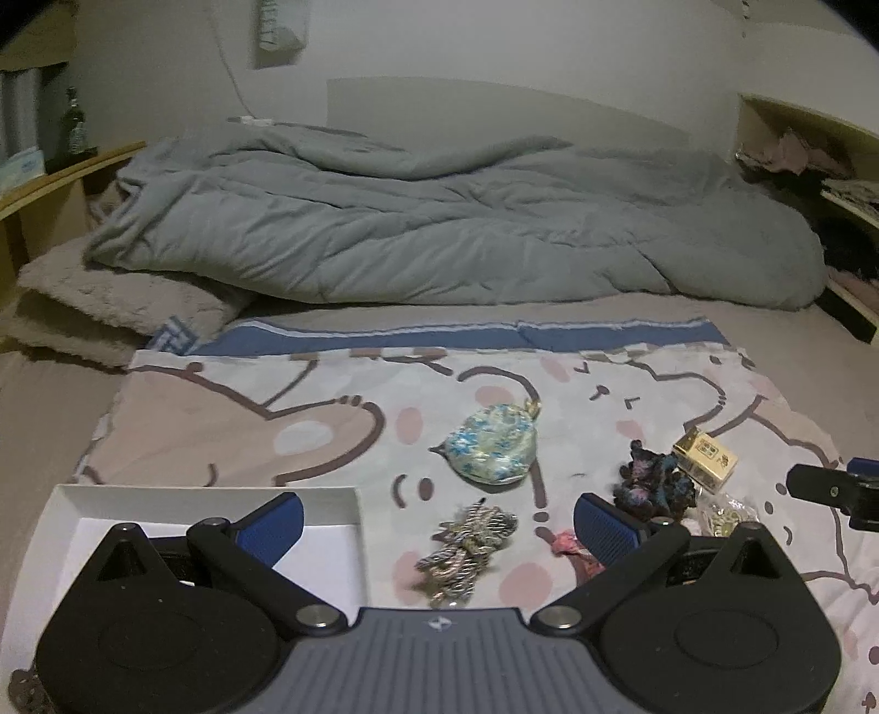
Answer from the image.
**Question:** Planning a pinch grasp: is the blue-green pouch at (x=492, y=452) narrower than the 20 cm finger gap?
a. No
b. Yes
**Answer:** b. Yes

**Question:** Is the rumpled grey duvet at (x=451, y=220) or the blue-green pouch at (x=492, y=452) the nearer one?
a. the rumpled grey duvet
b. the blue-green pouch
**Answer:** b. the blue-green pouch

**Question:** Of the white box at (x=330, y=497) and the folded beige blanket at (x=110, y=313), which one is farther from the camera?
a. the white box
b. the folded beige blanket
**Answer:** b. the folded beige blanket

